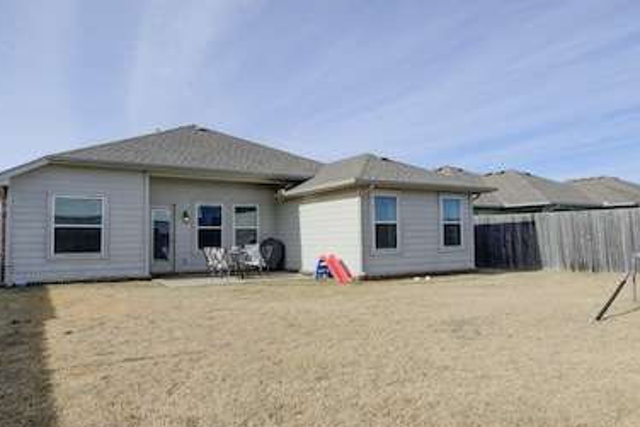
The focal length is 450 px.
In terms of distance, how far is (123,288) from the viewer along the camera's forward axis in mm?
9789

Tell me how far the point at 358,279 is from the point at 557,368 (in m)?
7.33

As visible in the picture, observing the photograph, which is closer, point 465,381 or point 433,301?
point 465,381

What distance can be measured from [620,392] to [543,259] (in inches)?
498

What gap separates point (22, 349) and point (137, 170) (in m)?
7.42

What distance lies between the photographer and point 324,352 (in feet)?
15.3

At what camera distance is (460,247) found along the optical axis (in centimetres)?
1407

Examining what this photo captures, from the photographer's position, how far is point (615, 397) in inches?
139

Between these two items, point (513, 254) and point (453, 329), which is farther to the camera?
point (513, 254)

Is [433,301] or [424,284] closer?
[433,301]

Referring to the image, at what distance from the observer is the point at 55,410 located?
120 inches

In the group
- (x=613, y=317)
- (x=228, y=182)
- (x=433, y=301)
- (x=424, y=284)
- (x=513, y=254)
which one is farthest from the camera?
(x=513, y=254)

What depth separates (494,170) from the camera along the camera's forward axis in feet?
91.5

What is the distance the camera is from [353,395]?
3.47 m

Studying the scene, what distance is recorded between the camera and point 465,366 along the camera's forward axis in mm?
4262

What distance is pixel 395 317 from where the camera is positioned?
6.69m

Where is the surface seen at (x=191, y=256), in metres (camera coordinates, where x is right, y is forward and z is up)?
(-3.77, 12.92, -1.24)

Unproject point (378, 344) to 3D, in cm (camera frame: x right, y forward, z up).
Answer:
(62, 505, -144)

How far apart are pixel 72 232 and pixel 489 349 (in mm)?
9753

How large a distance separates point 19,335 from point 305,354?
3.56 metres

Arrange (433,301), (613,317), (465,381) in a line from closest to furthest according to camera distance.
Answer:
(465,381) < (613,317) < (433,301)

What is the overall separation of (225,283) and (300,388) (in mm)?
7379

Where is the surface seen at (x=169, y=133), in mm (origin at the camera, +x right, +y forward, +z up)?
(-4996, 14580, 2618)
